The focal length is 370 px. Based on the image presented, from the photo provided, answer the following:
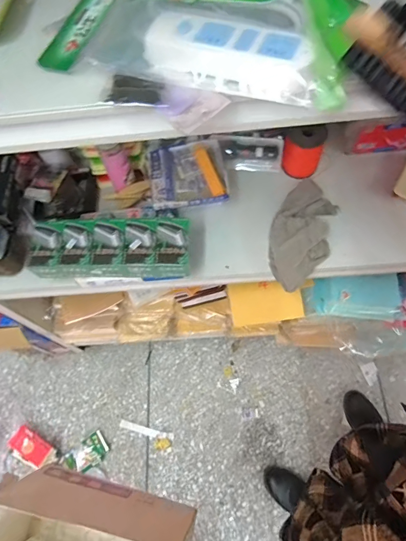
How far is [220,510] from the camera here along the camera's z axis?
1133 millimetres

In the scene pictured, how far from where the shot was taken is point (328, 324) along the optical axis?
1.091 metres

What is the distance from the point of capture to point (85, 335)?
1178 mm

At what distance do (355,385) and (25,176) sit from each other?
3.868 feet

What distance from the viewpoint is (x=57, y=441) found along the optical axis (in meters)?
1.262

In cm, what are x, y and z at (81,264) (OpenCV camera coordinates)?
(-23.5, -1.2, 72.0)

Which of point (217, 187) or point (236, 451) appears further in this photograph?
point (236, 451)

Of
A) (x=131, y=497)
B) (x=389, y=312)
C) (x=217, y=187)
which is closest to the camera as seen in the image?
(x=131, y=497)

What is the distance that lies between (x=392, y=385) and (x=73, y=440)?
109.3 cm

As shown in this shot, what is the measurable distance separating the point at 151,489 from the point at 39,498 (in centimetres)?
94.8

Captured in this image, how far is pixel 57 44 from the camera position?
41.7 cm

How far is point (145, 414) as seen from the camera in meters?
1.267

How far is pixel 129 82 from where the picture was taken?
14.75 inches

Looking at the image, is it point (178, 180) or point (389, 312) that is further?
point (389, 312)

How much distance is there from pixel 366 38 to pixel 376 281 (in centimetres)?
78.6

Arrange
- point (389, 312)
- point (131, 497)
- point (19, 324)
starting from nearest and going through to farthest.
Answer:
point (131, 497) < point (389, 312) < point (19, 324)

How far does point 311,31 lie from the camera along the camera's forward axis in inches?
14.05

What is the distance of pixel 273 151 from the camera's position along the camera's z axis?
87.3 centimetres

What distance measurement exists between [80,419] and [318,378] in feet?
2.745

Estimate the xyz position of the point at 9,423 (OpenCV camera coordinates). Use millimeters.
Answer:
(-671, 534, 1288)

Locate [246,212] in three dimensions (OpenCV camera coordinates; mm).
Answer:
(124, -165, 1059)

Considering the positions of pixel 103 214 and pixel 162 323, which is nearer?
pixel 103 214

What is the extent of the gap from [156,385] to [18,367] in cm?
53.2
